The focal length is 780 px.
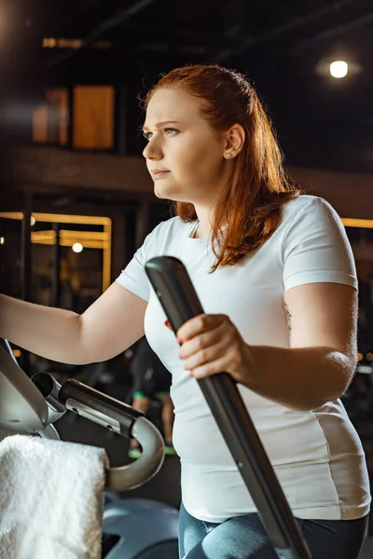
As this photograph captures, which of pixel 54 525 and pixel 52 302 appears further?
pixel 52 302

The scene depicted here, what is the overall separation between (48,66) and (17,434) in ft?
5.36

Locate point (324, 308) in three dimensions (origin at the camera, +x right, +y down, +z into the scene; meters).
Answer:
(0.17, 0.04, 0.96)

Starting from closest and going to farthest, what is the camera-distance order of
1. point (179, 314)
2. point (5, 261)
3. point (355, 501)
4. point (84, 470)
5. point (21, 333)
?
point (179, 314) → point (84, 470) → point (355, 501) → point (21, 333) → point (5, 261)

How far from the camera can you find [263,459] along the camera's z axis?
78cm

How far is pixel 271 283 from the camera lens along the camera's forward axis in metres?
1.10

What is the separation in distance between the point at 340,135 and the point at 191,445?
1428 millimetres

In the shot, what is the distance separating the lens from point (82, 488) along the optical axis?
92 centimetres

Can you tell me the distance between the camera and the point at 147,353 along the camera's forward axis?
2422mm

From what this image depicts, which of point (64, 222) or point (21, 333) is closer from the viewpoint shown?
point (21, 333)

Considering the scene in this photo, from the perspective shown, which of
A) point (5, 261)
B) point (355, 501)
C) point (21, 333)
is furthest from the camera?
point (5, 261)

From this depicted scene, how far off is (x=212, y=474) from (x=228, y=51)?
155 centimetres

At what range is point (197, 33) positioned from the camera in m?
2.39

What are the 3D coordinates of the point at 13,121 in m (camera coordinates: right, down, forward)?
(-0.51, -0.46, 2.28)

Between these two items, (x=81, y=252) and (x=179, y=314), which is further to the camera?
(x=81, y=252)

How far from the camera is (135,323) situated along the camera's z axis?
1388 millimetres

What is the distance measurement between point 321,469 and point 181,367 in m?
0.27

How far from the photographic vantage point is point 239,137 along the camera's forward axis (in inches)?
49.4

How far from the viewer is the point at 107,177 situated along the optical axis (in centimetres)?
243

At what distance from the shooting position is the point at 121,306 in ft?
4.52

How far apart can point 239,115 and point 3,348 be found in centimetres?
53

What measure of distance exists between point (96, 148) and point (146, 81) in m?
0.27

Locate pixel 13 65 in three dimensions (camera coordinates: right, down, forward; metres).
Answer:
(-0.50, -0.62, 2.25)
